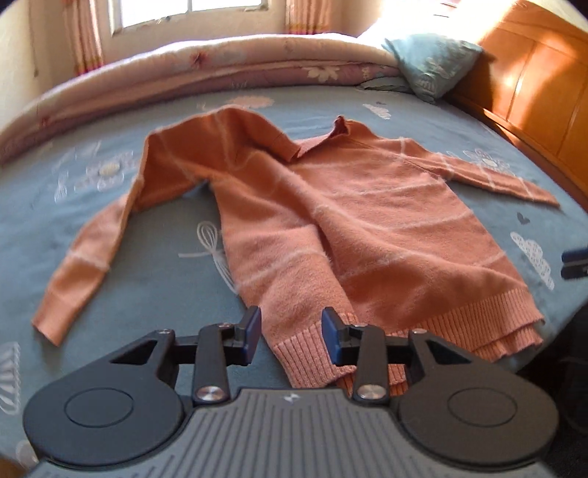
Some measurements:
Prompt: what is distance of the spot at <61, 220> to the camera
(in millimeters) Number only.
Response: 371

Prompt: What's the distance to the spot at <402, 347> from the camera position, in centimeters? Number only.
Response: 9.1

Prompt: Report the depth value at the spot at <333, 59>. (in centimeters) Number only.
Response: 90.3

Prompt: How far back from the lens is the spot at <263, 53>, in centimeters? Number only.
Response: 80.8

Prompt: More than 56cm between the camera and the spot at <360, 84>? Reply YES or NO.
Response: YES

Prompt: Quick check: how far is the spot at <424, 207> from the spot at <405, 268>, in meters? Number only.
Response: 0.187

